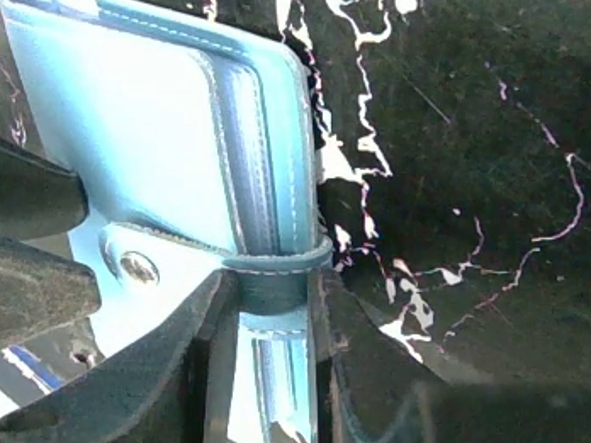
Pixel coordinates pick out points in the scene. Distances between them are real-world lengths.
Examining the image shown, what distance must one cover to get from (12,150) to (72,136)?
13 millimetres

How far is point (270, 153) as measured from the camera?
0.461ft

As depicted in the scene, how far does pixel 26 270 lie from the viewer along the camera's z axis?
0.481ft

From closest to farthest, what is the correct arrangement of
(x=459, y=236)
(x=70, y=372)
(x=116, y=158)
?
(x=459, y=236) → (x=116, y=158) → (x=70, y=372)

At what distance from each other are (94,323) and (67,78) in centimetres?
7.2

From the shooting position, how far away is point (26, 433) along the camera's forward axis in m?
0.067

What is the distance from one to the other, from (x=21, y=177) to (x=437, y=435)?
5.84 inches

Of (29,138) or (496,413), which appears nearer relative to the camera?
(496,413)

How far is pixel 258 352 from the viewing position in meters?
0.175

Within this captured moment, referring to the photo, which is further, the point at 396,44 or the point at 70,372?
the point at 70,372

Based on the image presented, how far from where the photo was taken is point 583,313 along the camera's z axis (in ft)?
0.393

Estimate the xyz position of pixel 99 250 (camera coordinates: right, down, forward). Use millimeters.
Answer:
(-47, 7, 177)

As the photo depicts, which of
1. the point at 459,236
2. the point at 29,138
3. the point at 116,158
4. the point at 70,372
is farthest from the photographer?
the point at 70,372

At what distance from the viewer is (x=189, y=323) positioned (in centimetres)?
11.2

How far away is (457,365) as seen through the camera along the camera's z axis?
0.481 feet

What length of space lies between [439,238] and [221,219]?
0.043 m

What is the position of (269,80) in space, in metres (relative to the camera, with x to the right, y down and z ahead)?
(-0.005, -0.026, 0.133)

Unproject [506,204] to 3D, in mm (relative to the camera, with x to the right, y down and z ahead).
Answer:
(34, -3, 119)

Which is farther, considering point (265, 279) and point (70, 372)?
point (70, 372)

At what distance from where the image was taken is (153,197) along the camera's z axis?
0.518 feet

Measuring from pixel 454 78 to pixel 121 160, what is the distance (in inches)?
3.10

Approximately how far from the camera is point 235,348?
0.163 meters

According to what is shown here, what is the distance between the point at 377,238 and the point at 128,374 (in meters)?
0.065
